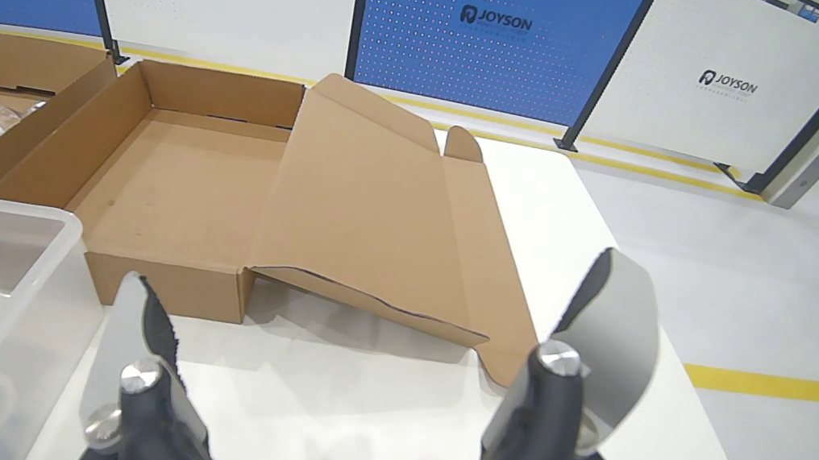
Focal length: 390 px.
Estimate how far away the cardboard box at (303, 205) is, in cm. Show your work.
True size ≈ 48.3 cm
Opposite edges: (33, 150), (508, 247)
Size in pixels = √((508 - 33)² + (247 - 150)²) = 485 px
Distance = focal length · true size / size in pixels = 390 · 48.3 / 485 = 38.8 cm
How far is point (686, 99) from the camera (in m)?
2.26
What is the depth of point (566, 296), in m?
0.40
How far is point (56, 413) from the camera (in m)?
0.25
